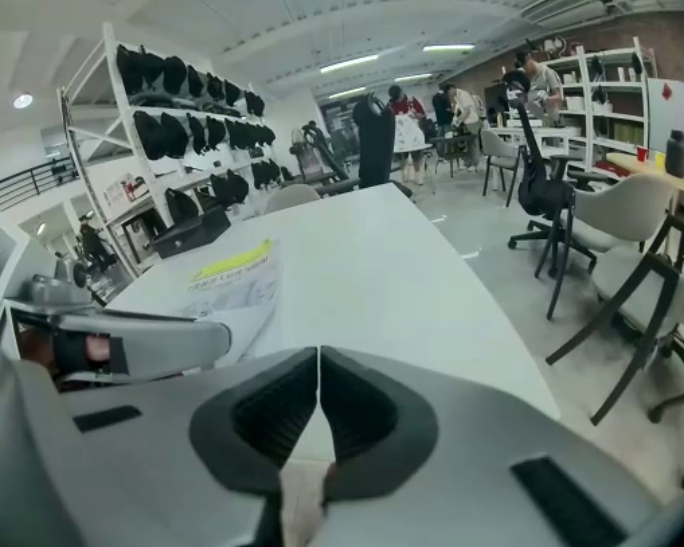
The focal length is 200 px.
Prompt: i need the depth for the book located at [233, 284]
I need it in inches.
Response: 10.3 inches

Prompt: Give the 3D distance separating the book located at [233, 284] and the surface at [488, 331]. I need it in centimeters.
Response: 29.2 centimeters

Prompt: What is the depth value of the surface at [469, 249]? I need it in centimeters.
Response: 150.8 centimeters

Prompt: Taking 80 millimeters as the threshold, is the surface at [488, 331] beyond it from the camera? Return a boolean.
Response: True

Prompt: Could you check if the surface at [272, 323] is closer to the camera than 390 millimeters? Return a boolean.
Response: True

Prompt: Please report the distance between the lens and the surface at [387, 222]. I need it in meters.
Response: 0.335 meters

